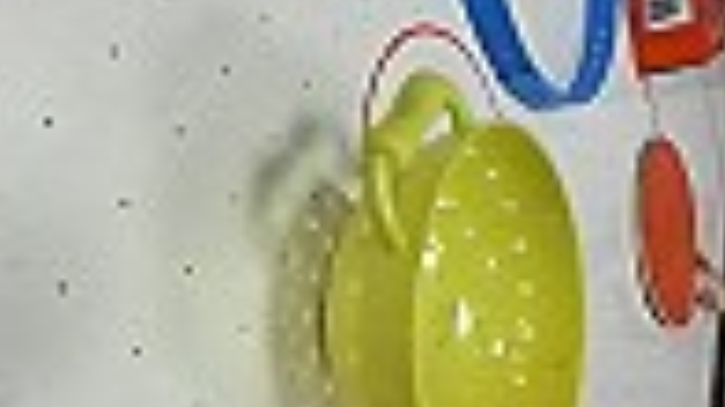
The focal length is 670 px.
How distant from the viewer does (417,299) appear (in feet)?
0.530

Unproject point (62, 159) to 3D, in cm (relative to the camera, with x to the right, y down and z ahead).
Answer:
(-6.9, -1.0, 15.0)

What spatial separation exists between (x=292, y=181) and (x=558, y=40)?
0.263 metres

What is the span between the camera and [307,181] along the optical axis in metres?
0.219

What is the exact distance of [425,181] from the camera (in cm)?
17.5

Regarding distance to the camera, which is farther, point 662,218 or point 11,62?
point 662,218

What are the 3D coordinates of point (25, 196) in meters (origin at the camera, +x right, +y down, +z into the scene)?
(-0.074, -0.002, 0.142)

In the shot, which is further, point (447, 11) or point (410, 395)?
point (447, 11)

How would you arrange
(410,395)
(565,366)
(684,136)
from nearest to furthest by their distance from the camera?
1. (410,395)
2. (565,366)
3. (684,136)

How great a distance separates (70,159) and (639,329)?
484mm

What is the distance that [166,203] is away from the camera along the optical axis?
172 millimetres

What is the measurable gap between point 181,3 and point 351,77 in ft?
0.251

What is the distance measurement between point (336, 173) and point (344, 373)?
77mm

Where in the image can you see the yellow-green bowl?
[454, 321]

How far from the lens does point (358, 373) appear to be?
174mm

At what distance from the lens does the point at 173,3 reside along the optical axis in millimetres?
180

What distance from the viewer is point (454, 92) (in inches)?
7.56

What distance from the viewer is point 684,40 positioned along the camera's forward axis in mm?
524
